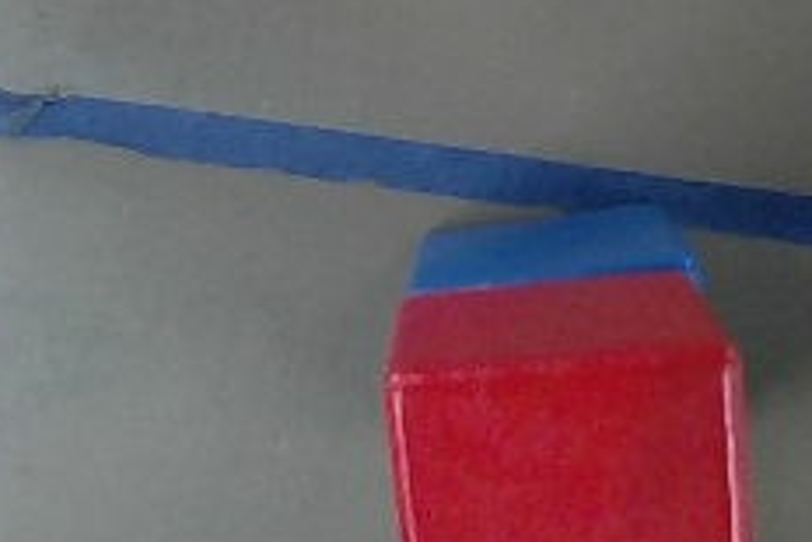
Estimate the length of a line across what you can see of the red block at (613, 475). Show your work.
Real span ~ 4.8 cm
Opposite edges: (401, 493), (743, 465)
Apparent span = sqrt((743 - 401)**2 + (493 - 465)**2) = 343 px
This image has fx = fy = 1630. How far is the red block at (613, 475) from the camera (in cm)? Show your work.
Depth = focal length * real span / apparent span = 1630 * 4.8 / 343 = 22.8 cm
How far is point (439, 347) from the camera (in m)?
0.237
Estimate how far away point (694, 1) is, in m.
0.308
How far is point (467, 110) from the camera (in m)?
0.313
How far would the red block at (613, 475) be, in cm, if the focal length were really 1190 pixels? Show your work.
Depth = focal length * real span / apparent span = 1190 * 4.8 / 343 = 16.7 cm
